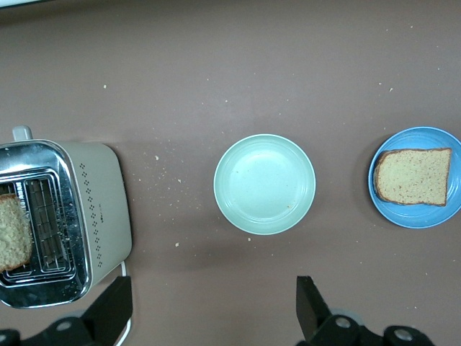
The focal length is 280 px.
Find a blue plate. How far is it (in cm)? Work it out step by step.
Pixel: (420, 215)
Opposite edges: (414, 127), (414, 228)
Size in the image = 228 − 127 = 101 px
Physical size ≈ 19.7 cm
Distance = focal length × physical size ÷ size in the image = 280 × 19.7 ÷ 101 = 54.6 cm
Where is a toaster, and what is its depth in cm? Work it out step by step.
Pixel: (66, 184)
Opposite edges: (65, 142), (65, 302)
Size in the image = 302 − 142 = 160 px
Physical size ≈ 24.0 cm
Distance = focal length × physical size ÷ size in the image = 280 × 24.0 ÷ 160 = 42.0 cm
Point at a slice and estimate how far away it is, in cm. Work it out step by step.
Pixel: (410, 176)
Opposite edges: (411, 204), (413, 149)
Size in the image = √((413 − 411)² + (204 − 149)²) = 55 px
Physical size ≈ 10.8 cm
Distance = focal length × physical size ÷ size in the image = 280 × 10.8 ÷ 55 = 55.0 cm
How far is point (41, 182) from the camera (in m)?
0.41
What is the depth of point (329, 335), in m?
0.10
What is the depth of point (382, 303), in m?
0.58
